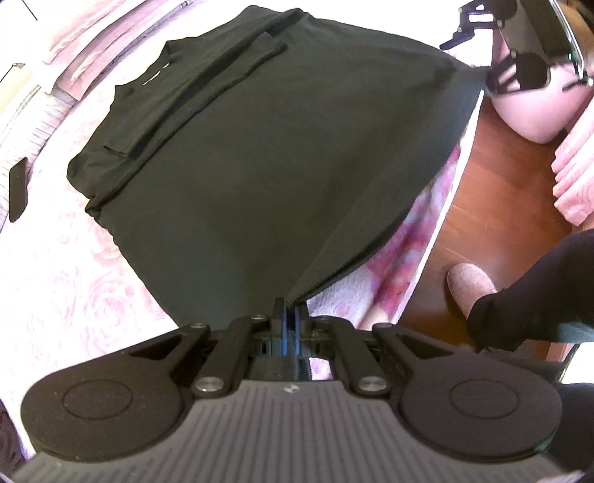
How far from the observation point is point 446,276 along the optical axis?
0.688 metres

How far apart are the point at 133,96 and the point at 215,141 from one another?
292 mm

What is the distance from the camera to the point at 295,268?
238mm

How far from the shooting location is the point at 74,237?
0.329 metres

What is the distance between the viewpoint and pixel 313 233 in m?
0.246

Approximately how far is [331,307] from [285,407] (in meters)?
0.164

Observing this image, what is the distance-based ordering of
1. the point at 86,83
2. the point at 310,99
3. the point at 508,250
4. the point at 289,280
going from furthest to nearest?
1. the point at 508,250
2. the point at 86,83
3. the point at 310,99
4. the point at 289,280

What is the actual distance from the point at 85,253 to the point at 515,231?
107.8 centimetres

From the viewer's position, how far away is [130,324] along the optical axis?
0.259m

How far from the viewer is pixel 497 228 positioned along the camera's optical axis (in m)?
0.696

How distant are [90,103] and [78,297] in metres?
0.507

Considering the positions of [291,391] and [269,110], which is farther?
[269,110]

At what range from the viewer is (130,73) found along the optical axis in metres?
0.471

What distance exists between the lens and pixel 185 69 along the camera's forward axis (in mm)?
401

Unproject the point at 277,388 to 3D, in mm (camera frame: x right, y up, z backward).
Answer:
(-4, -36, -62)

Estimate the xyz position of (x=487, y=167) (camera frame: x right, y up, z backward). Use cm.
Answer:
(66.8, 26.9, -75.6)

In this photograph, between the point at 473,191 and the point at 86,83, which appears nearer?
the point at 86,83

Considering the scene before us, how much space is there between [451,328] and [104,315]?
77.2cm

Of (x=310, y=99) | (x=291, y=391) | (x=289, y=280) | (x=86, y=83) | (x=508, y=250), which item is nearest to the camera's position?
(x=291, y=391)

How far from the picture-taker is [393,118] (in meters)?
0.271

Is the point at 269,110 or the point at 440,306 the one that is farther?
the point at 440,306

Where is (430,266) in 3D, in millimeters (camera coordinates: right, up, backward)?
(378, -58, -703)

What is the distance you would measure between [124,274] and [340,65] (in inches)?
15.25
